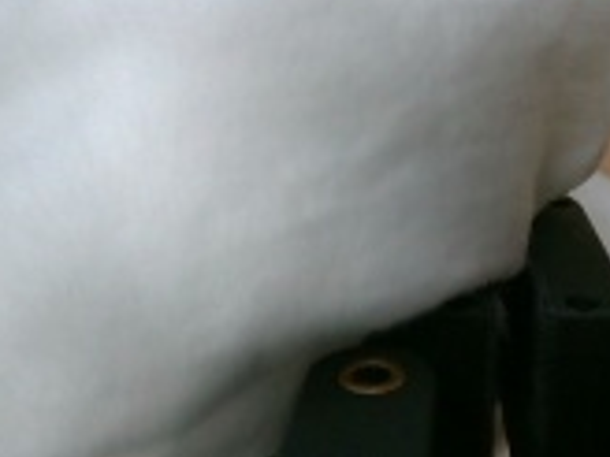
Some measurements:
The distance from the camera to the spot at column 191, row 50 is 83 mm.
The distance from the camera to the spot at column 477, row 198 is 85 mm.
Measured from the camera, the spot at column 306, row 332 is 83 mm away.
In this image, the depth of the spot at column 247, row 269 is roughly 82 mm.
When the spot at column 548, row 209 and the spot at column 195, row 27 are compared by camera distance, the farther is the spot at column 548, row 209.
In camera coordinates, the spot at column 146, row 391 has a depth of 88 mm.
